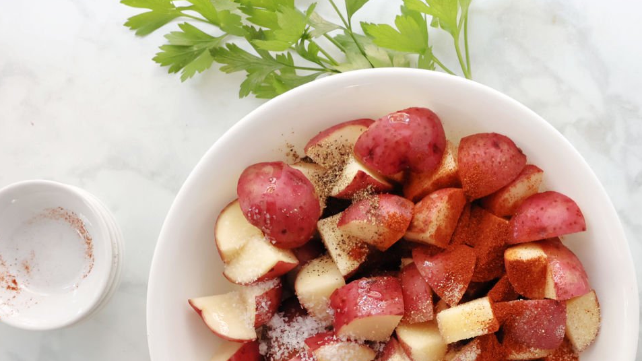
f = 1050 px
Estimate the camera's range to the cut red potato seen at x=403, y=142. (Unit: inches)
The depth is 17.9 inches.

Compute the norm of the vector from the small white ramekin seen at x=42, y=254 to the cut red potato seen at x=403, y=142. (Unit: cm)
About 21.6 centimetres apart.

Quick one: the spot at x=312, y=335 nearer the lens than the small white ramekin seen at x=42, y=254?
yes

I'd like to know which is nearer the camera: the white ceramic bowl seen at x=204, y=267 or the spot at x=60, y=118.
It looks like the white ceramic bowl seen at x=204, y=267 is nearer.

